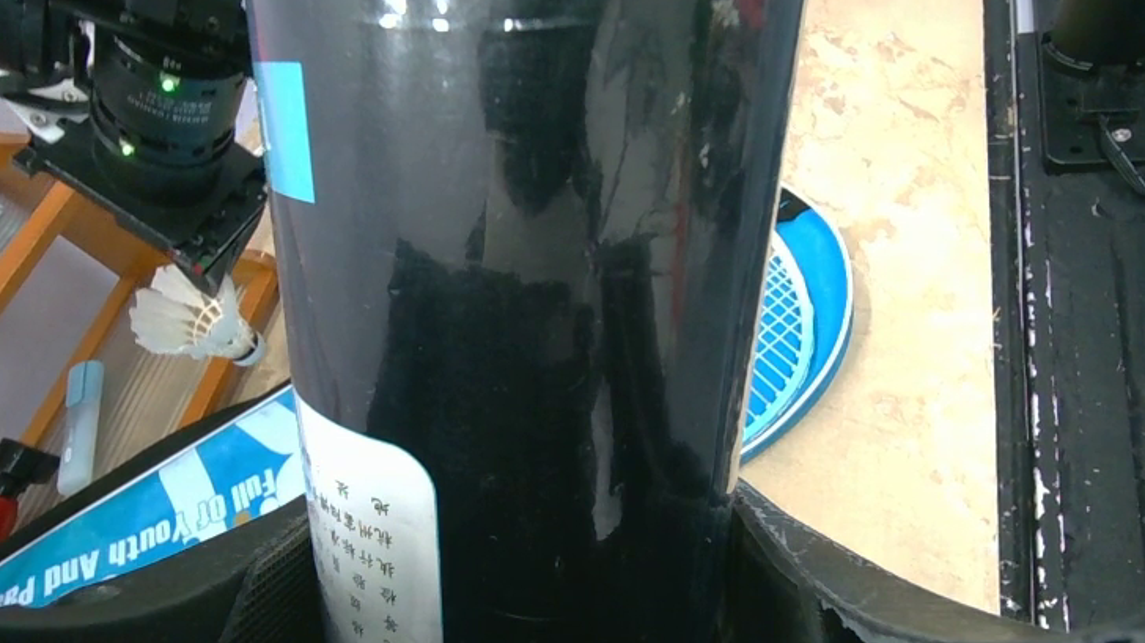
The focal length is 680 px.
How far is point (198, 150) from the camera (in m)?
0.311
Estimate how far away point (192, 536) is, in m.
0.433
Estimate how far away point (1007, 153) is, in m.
0.420
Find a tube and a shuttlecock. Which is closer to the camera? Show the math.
Tube: pixel (524, 128), depth ≈ 6.3 cm
Shuttlecock: pixel (191, 324), depth ≈ 40.0 cm
Comparison: 6.3 < 40.0
Closer: tube
